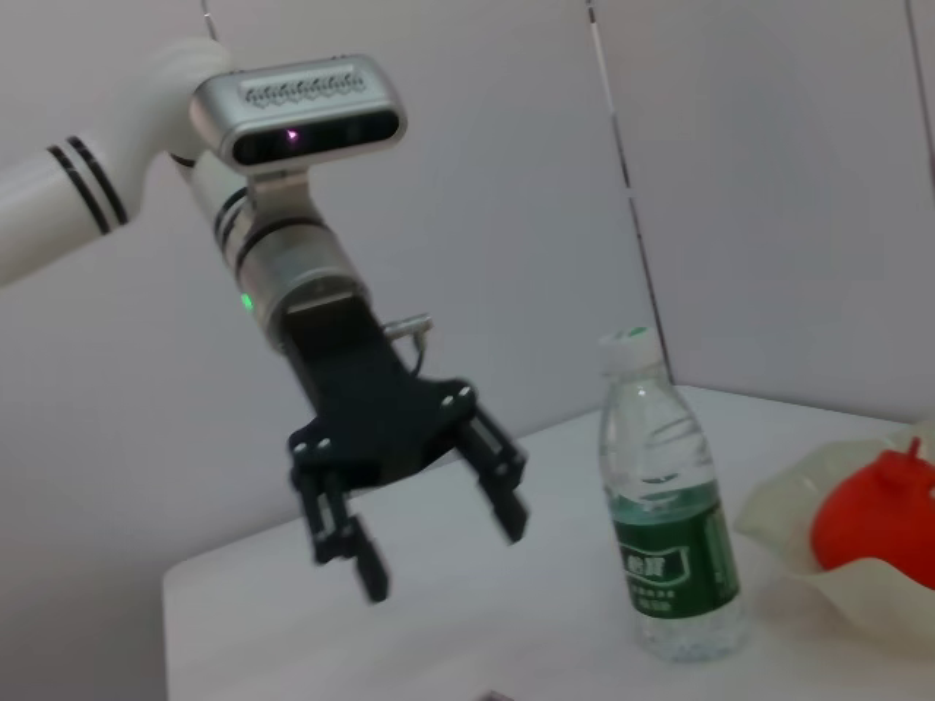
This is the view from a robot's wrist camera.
[INFO] breadth of the bottle: 2.3 inches
[INFO] the bottle depth (from camera): 17.9 inches
[INFO] longest side of the bottle: 6.9 inches
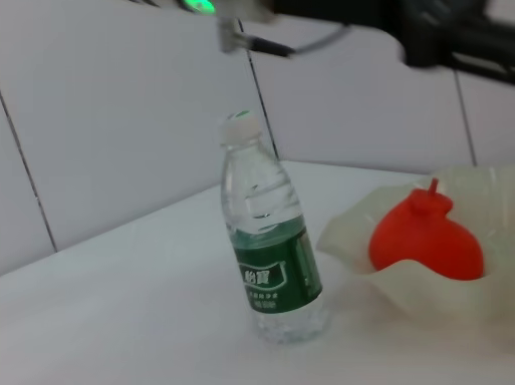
[INFO] the pale fruit plate depth (from camera): 16.9 inches
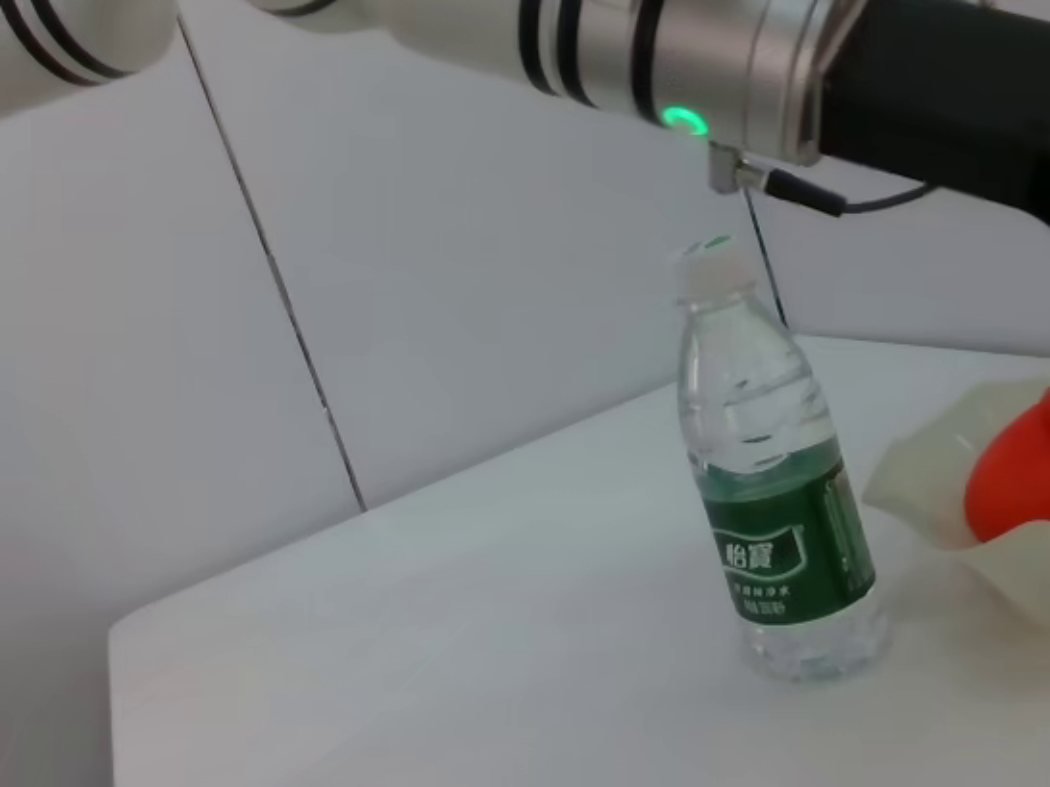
[INFO] the plate depth (from camera): 20.2 inches
